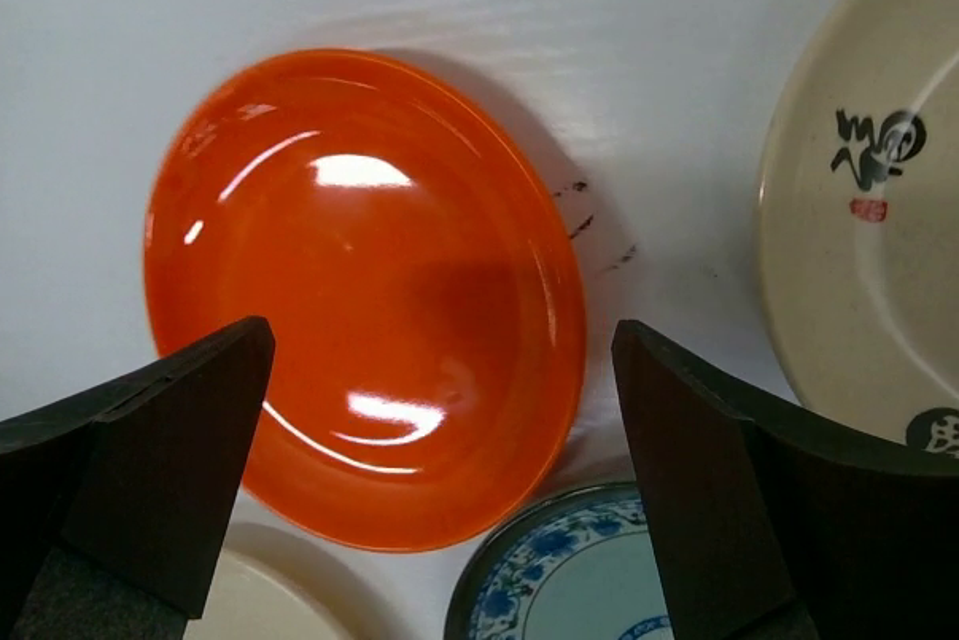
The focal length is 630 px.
Operator: do i go right to grab the orange plate located at (339, 198)?
Robot: No
Operator: do i go right to grab the beige plate located at (858, 218)?
Robot: Yes
Operator: Please estimate how far the orange plate located at (339, 198) lies ahead of the gripper tips along its pointing axis. Give it in cm.
Robot: About 5.3 cm
Operator: what depth is the beige plate located at (858, 218) at
Give it in cm.
Robot: About 13.8 cm
